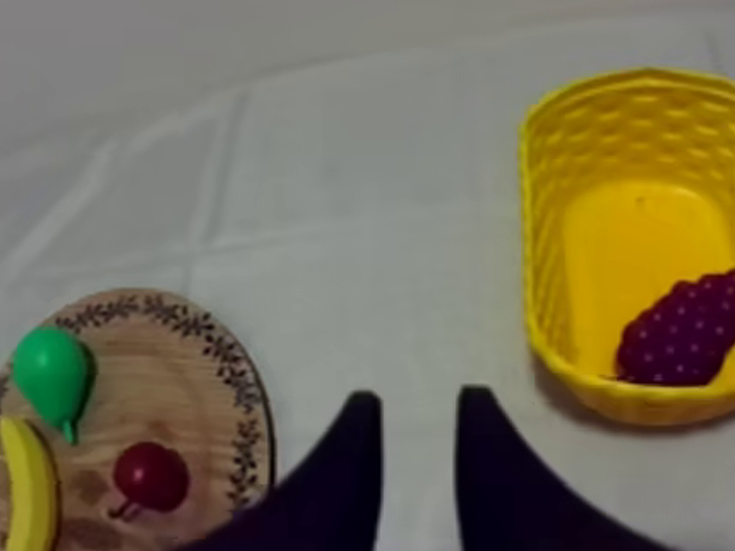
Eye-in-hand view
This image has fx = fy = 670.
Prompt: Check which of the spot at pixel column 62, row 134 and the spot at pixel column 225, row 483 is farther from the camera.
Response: the spot at pixel column 62, row 134

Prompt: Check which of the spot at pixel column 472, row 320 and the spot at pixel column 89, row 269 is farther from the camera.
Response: the spot at pixel column 89, row 269

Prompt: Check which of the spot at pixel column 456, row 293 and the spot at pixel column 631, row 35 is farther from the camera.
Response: the spot at pixel column 631, row 35

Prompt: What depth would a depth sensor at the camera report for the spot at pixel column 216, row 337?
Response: 0.480 m

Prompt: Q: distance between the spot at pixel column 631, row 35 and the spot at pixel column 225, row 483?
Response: 0.507 m

